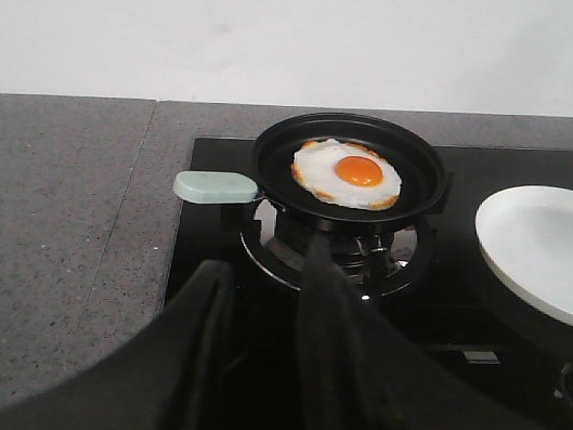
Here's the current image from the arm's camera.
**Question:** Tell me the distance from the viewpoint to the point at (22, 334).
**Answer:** approx. 39.6 centimeters

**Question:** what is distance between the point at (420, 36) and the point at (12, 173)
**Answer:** approx. 50.0 centimeters

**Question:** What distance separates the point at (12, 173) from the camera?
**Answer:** approx. 54.9 centimeters

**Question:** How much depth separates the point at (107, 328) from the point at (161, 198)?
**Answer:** approx. 12.9 centimeters

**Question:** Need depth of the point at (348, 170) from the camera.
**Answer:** approx. 45.4 centimeters

